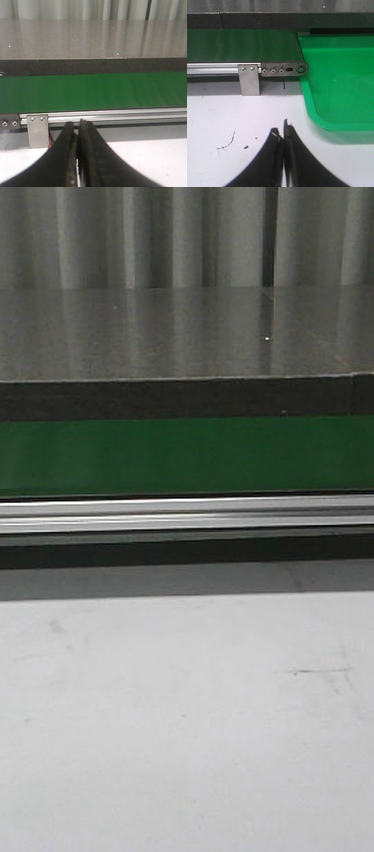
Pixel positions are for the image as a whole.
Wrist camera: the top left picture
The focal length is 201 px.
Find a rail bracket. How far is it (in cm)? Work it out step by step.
Pixel: (38, 131)
Edges: (28, 132), (48, 130)
Apparent span = sqrt((48 - 28)^2 + (132 - 130)^2) = 20 px
Actual span ≈ 3.4 cm
Distance = focal length * actual span / apparent span = 201 * 3.4 / 20 = 34.2 cm
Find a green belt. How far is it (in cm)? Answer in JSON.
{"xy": [104, 91], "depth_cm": 39.6}
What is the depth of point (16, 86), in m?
0.412
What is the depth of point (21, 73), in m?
0.501
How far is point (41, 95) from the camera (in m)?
0.379
